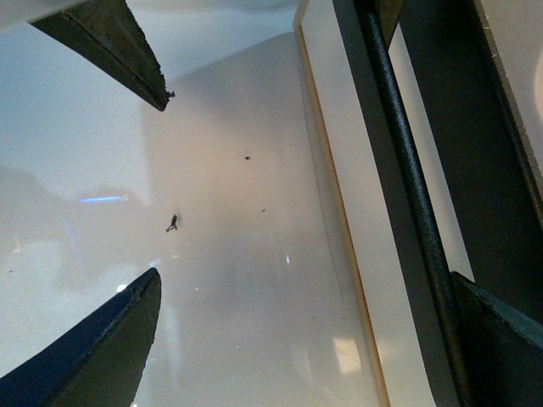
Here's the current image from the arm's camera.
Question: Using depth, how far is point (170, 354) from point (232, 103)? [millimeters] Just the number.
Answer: 192

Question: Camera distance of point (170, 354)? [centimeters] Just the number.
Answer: 22.9

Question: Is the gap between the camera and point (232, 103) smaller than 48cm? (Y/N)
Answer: Y

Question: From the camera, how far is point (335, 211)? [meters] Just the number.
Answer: 0.265

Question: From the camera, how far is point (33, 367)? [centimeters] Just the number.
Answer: 6.4

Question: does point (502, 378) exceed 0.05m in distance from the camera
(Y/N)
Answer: Y

